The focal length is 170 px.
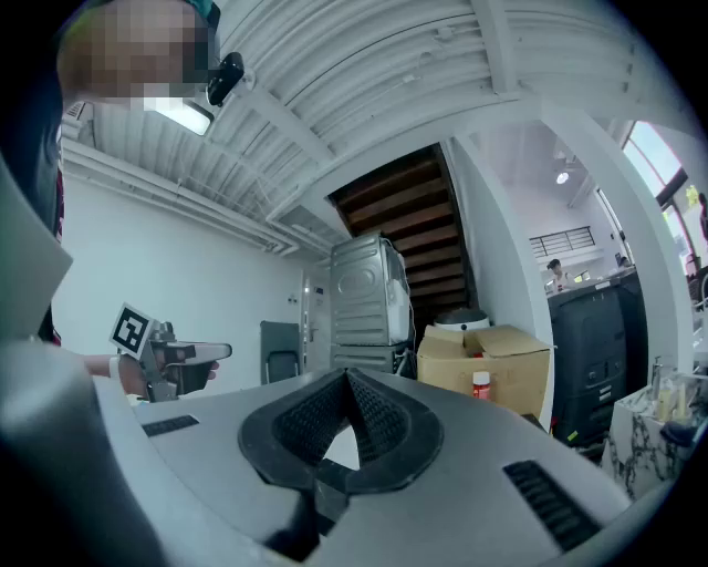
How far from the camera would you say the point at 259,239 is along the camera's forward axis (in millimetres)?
2306

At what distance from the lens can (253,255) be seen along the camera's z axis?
2.258m

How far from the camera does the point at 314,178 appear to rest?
1.454 m

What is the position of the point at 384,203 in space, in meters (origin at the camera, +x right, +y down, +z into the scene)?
(0.357, -0.908, 1.784)

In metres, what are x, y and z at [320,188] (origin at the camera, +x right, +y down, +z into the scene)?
(-0.341, -0.973, 1.581)

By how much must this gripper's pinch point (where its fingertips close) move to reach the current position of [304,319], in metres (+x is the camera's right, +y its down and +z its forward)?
(-0.815, 0.571, 2.633)

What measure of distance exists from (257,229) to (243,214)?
45.8cm

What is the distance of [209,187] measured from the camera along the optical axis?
1483 mm

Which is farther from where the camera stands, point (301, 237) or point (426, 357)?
point (301, 237)

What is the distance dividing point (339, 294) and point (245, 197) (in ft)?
5.997

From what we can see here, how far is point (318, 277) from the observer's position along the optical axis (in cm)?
319.7

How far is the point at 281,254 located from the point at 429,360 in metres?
2.548

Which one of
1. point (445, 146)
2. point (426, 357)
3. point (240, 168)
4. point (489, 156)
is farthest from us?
point (240, 168)

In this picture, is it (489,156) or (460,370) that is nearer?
(460,370)

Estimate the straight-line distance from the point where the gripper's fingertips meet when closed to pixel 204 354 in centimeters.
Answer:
24.7

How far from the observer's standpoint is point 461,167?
1201 mm

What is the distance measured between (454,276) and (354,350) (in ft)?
5.928

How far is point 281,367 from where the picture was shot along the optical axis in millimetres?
2061

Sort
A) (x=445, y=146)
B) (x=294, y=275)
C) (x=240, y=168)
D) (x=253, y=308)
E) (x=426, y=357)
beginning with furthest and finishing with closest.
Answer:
1. (x=294, y=275)
2. (x=253, y=308)
3. (x=240, y=168)
4. (x=445, y=146)
5. (x=426, y=357)

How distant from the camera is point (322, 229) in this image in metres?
2.511

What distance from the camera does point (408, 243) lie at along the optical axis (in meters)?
2.001

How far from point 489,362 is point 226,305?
97.45 inches

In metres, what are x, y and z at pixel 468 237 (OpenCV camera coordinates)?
(1.549, -0.608, 1.946)

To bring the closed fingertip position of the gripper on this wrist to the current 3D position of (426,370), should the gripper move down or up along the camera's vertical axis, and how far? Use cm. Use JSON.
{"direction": "down", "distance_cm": 32.0}

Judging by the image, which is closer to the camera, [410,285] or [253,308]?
[253,308]

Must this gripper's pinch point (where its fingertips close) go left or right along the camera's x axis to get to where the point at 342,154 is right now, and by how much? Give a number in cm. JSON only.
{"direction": "left", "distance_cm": 8.8}

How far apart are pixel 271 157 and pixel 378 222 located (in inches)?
55.43
